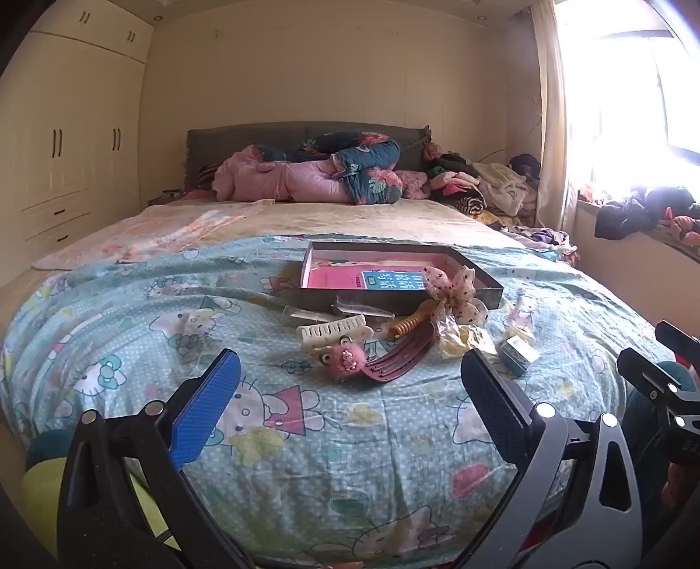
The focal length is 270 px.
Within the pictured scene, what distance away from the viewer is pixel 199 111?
1.912 metres

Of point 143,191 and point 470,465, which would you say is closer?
point 470,465

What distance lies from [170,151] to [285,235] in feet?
7.812

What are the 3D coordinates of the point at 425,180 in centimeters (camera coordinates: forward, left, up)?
(187.1, -56.6, 73.0)

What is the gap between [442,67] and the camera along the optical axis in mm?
1942

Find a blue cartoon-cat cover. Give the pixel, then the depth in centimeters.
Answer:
[280,412], 20.6 centimeters

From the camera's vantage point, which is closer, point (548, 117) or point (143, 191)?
point (548, 117)

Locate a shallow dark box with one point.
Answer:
[490,287]

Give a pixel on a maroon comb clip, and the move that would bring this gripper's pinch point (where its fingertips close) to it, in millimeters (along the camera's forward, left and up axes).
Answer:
(400, 355), offset (143, -55, -46)

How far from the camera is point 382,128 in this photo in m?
2.107

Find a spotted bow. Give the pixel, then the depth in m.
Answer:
(457, 293), 0.327 m

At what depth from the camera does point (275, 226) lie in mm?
790

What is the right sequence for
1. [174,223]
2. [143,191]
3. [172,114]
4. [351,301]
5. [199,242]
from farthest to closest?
[143,191] > [172,114] > [174,223] > [199,242] > [351,301]

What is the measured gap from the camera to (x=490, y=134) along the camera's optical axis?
221.6cm

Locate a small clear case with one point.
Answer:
[519,352]

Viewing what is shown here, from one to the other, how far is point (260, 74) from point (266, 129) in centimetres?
65.0

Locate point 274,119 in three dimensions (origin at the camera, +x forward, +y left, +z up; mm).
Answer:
(2051, 669, 1423)

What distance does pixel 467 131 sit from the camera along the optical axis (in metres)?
2.212

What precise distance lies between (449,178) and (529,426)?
193.4cm

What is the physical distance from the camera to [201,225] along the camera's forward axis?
0.791 m

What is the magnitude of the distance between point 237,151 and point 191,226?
5.043ft

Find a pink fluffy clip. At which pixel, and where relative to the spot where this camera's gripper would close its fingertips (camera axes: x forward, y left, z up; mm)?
(346, 359), offset (107, 2, -38)

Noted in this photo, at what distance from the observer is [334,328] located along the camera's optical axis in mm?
267
